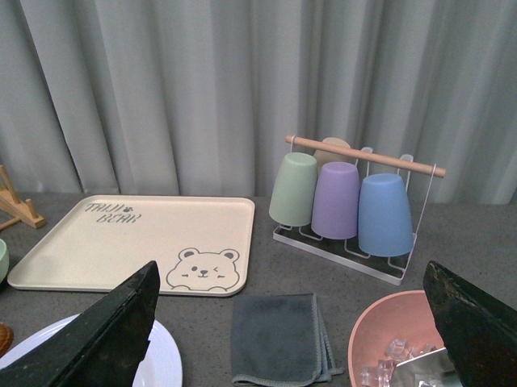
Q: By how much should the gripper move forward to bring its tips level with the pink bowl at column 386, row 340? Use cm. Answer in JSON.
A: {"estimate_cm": 15.6}
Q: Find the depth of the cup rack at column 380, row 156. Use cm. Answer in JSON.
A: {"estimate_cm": 49.3}
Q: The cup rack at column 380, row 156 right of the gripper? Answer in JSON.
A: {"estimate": true}
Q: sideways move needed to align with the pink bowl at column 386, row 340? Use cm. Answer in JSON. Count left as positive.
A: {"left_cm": -13.6}
